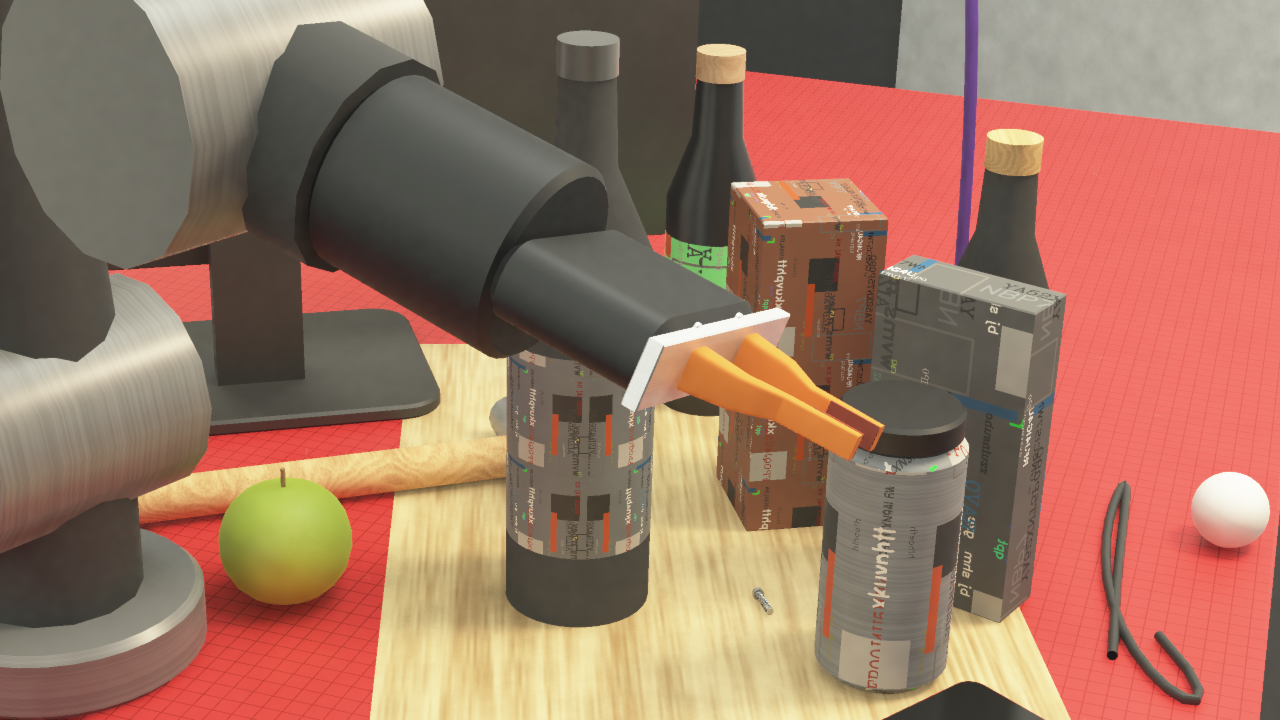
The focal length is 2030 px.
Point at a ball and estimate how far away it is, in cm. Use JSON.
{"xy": [1230, 510], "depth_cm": 113.2}
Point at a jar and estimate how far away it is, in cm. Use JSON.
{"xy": [893, 541], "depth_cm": 96.3}
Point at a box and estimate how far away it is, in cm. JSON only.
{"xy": [827, 331], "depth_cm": 111.5}
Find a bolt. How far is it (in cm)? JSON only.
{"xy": [762, 600], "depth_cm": 107.4}
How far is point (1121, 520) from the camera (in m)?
1.171
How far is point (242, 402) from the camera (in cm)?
127.2
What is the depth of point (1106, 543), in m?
1.144
